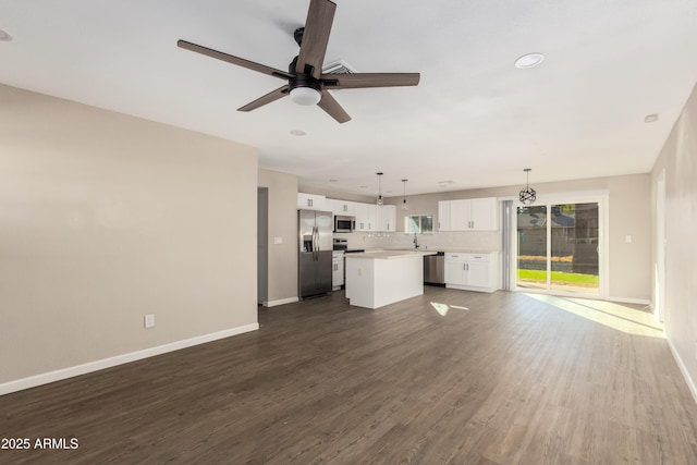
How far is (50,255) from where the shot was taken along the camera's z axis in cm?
295

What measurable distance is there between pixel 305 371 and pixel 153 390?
1344 millimetres

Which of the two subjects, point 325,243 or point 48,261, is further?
point 325,243

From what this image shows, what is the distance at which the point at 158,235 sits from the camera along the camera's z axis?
11.9ft

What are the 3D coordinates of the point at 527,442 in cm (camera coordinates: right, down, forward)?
(117, 138, 208)

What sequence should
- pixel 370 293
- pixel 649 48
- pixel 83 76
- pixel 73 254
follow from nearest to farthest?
pixel 649 48, pixel 83 76, pixel 73 254, pixel 370 293

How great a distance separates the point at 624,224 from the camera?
634 centimetres

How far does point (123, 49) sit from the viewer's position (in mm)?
2182

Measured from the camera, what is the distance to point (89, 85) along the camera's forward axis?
2.74 metres

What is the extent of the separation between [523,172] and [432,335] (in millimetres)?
3813

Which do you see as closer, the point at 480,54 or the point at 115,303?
the point at 480,54

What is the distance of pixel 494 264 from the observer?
7.67 m

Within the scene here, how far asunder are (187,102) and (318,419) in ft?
9.97

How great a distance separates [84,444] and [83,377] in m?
1.25

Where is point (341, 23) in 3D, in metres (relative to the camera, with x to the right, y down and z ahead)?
(-0.04, -1.23, 1.87)

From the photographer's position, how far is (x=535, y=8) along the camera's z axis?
173 centimetres

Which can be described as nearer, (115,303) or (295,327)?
(115,303)

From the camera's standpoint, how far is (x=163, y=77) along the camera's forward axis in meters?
2.58

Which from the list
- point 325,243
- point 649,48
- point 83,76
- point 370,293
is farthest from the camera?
point 325,243

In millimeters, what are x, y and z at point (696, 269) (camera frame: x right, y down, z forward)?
(2788, 297, 2549)

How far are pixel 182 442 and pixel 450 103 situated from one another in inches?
134

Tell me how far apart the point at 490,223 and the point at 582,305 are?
2.59 metres

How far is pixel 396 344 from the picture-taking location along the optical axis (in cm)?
392
